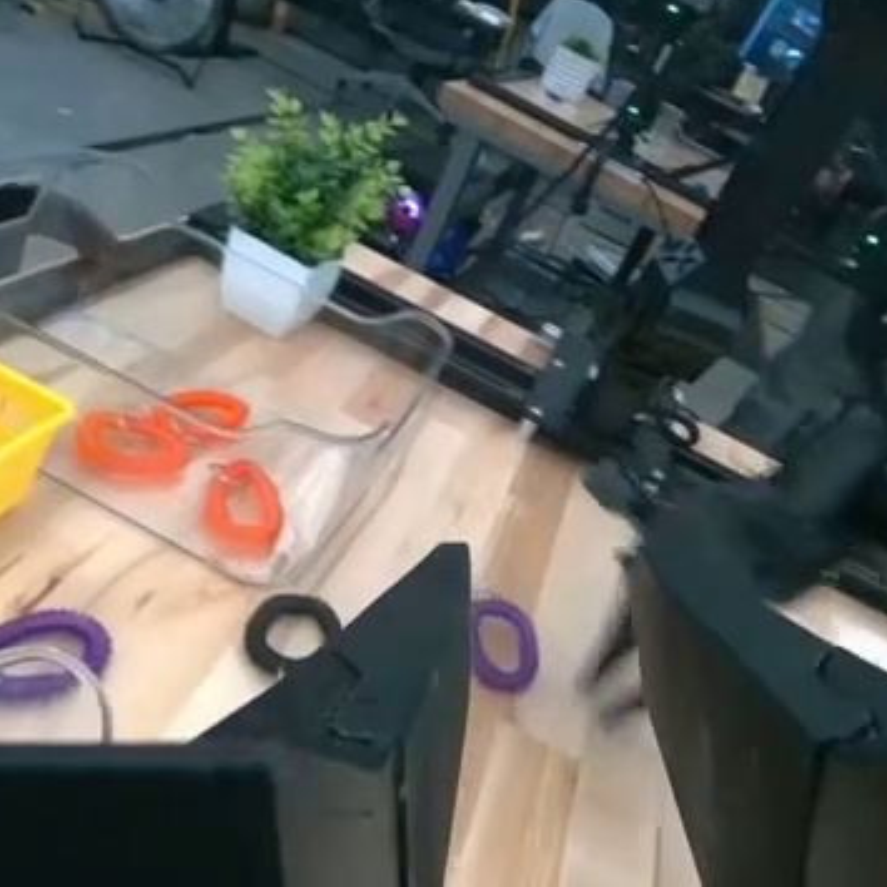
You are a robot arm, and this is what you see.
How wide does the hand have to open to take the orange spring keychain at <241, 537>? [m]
0.041 meters

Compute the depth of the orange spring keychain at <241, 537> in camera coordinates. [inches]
17.2 inches

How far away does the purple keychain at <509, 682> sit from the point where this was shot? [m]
0.434 meters

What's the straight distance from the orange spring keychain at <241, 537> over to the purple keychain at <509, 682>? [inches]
6.4 inches

